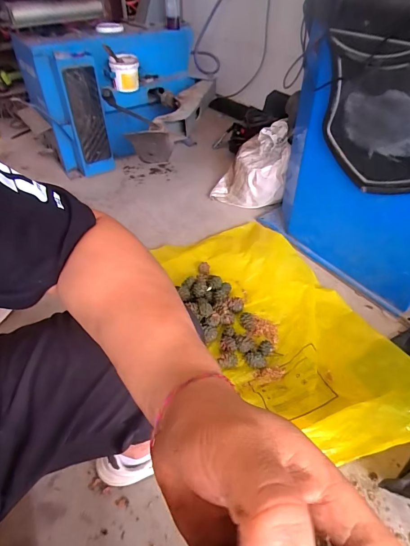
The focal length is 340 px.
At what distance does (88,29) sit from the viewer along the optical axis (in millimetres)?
1487

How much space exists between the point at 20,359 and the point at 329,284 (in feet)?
3.257

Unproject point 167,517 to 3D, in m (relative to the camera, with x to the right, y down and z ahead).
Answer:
(-0.072, 0.469, 0.651)

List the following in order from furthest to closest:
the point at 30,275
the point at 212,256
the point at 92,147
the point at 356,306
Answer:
the point at 92,147, the point at 212,256, the point at 356,306, the point at 30,275

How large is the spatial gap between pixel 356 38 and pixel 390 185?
346 mm

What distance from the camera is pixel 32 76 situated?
1405mm

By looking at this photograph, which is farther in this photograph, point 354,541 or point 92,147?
point 92,147

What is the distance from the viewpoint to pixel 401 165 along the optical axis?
2.636 feet

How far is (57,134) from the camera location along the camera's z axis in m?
1.457

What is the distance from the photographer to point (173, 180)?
1573mm

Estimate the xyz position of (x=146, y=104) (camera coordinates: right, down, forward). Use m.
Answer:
(-0.272, -0.779, 1.570)

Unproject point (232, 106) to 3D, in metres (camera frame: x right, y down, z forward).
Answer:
(0.163, -1.001, 2.033)

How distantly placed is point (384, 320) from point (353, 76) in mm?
668

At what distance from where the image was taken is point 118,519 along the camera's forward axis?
654mm

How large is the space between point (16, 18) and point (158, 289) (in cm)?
145.2

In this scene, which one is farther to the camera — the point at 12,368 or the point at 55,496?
the point at 55,496

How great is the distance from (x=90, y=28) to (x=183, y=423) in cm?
184.6

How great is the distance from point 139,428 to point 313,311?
73.3 cm

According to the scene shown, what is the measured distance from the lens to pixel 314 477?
13.9 cm

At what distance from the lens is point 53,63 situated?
127.5 cm

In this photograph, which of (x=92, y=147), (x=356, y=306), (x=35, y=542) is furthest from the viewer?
(x=92, y=147)

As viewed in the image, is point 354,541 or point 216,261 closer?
point 354,541

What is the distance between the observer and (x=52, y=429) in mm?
359
